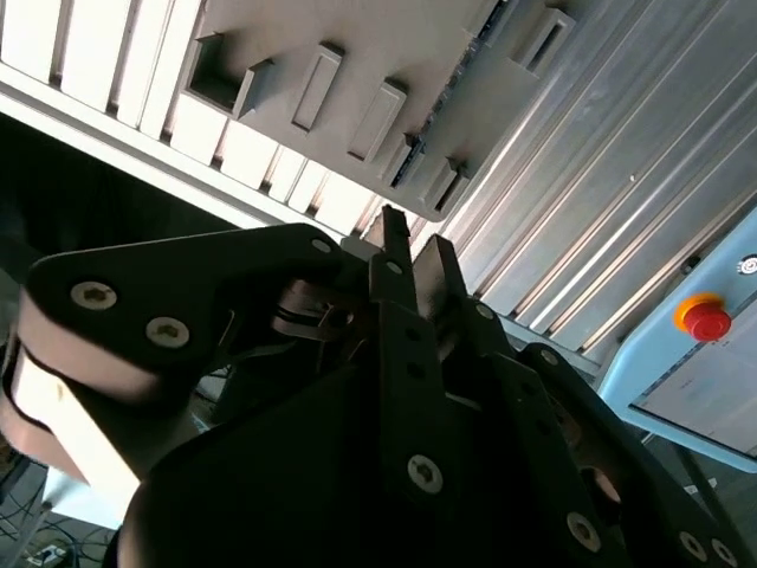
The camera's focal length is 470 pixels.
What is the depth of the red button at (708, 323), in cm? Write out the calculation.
True span ≈ 2.9 cm
Endpoints: (694, 306), (720, 337)
Apparent span = √((720 - 694)² + (337 - 306)²) = 40 px
Depth = focal length × true span / apparent span = 470 × 2.9 / 40 = 34.1 cm
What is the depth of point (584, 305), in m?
0.408
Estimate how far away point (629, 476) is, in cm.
9.8
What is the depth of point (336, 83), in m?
0.313
